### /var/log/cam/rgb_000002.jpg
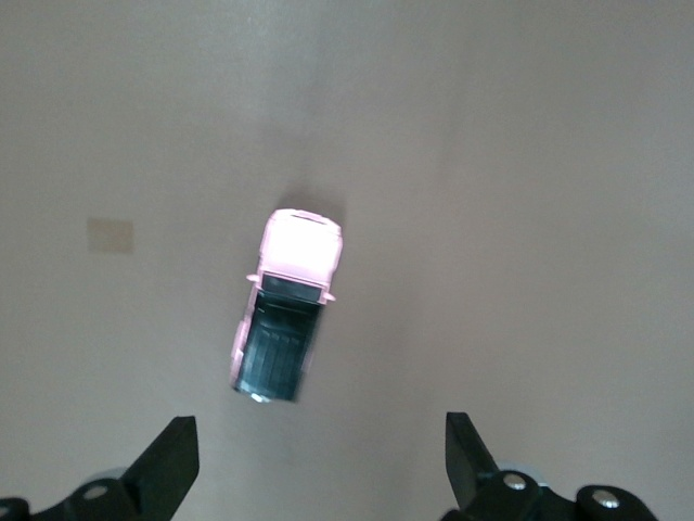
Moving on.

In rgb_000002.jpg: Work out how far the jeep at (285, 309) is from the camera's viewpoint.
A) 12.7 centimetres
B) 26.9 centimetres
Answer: B
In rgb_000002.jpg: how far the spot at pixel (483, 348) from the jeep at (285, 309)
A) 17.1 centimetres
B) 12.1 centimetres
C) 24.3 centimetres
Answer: A
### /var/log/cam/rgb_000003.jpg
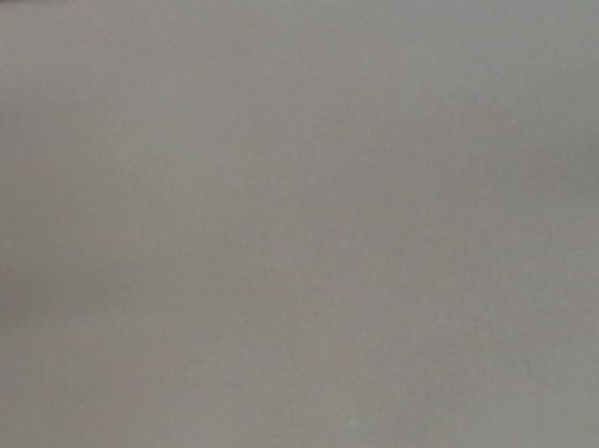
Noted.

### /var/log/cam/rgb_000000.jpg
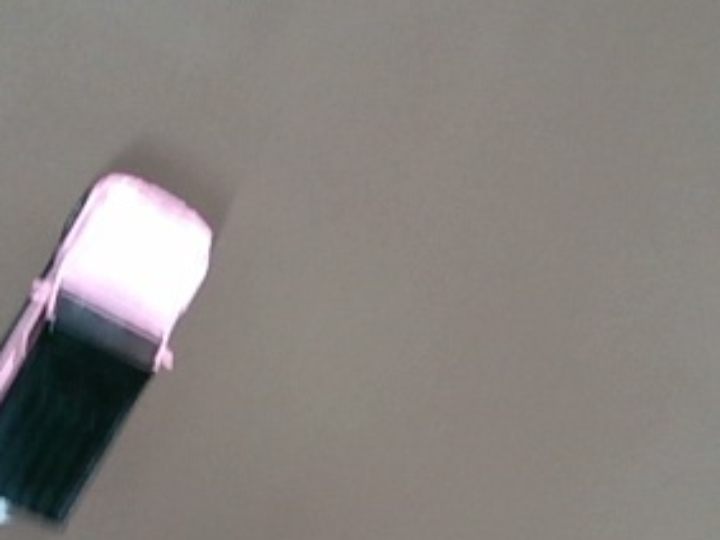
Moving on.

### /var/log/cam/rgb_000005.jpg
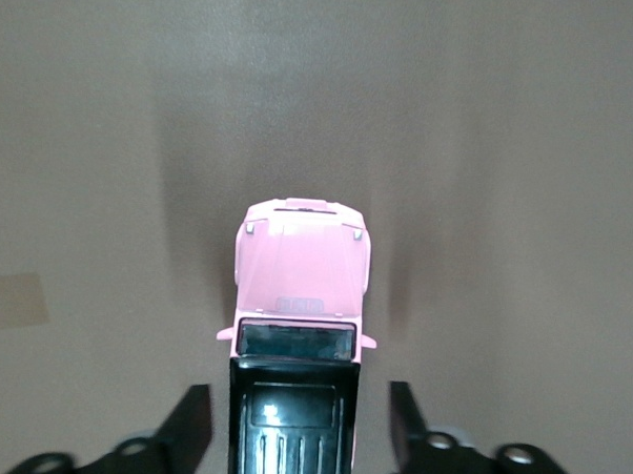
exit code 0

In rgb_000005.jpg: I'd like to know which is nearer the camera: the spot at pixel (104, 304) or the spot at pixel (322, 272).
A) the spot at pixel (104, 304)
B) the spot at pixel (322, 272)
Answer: B
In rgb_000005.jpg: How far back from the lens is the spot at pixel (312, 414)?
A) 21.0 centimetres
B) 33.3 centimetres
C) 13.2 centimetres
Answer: C
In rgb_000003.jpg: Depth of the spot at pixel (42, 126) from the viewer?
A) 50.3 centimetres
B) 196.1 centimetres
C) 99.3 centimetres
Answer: A
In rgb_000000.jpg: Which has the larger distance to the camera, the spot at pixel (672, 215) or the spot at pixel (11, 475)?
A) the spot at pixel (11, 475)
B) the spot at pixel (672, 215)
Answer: B
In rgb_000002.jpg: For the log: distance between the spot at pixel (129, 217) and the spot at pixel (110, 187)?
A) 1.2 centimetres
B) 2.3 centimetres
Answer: B
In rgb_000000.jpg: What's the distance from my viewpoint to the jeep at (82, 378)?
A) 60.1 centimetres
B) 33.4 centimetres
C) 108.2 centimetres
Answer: B
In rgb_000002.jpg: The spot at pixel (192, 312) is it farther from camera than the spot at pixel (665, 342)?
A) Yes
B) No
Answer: B
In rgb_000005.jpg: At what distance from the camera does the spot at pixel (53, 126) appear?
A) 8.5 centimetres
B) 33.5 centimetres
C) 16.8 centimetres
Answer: C
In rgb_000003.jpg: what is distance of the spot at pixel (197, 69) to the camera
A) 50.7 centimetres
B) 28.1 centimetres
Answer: A
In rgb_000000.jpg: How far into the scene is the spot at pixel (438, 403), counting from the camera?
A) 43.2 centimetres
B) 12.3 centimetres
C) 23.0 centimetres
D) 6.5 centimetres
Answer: A
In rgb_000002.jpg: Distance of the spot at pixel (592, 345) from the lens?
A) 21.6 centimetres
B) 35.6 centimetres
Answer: B
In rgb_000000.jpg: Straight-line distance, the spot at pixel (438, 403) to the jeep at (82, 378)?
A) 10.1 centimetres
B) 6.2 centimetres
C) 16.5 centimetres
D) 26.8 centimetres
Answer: C
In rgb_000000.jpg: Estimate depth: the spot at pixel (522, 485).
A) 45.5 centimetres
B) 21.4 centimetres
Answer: A
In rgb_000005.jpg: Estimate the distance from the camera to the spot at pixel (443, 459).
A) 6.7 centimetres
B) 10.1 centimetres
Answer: B
